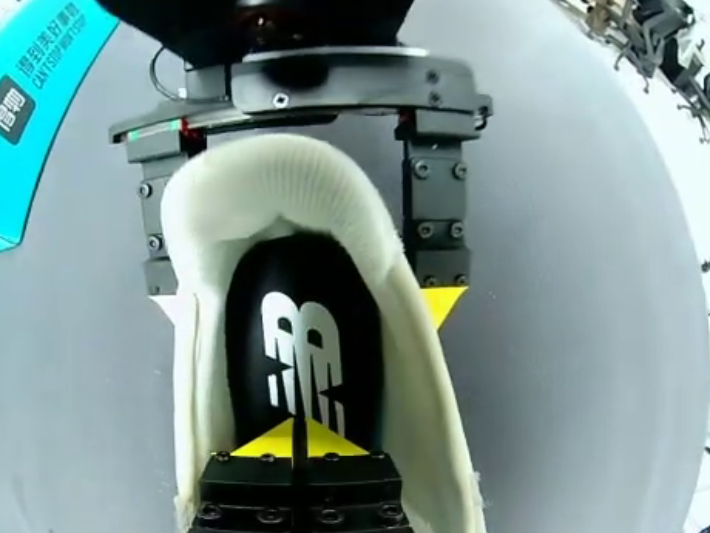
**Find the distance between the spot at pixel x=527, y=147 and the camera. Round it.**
8 in.

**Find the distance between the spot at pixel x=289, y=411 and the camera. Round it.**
4 in.

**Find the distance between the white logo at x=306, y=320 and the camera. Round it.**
5 in.

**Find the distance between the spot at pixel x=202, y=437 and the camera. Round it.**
3 in.

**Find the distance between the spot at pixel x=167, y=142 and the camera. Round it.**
4 in.

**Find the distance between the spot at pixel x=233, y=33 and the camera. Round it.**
3 in.

